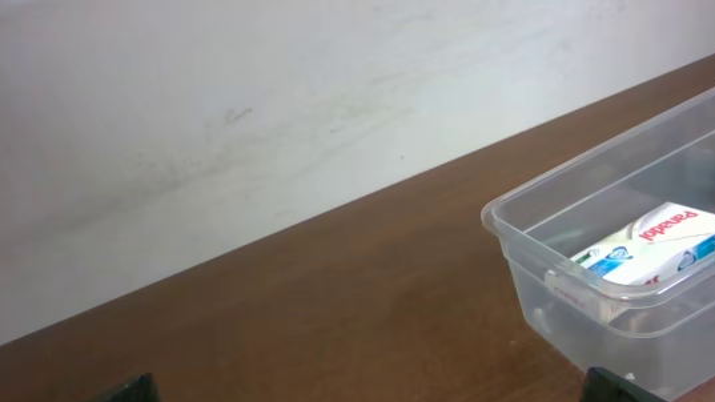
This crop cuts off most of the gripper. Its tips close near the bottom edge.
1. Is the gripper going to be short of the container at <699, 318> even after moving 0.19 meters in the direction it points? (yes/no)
No
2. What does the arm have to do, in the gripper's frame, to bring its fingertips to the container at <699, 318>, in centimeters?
16.6 to the right, 5.9 down, 10.7 forward
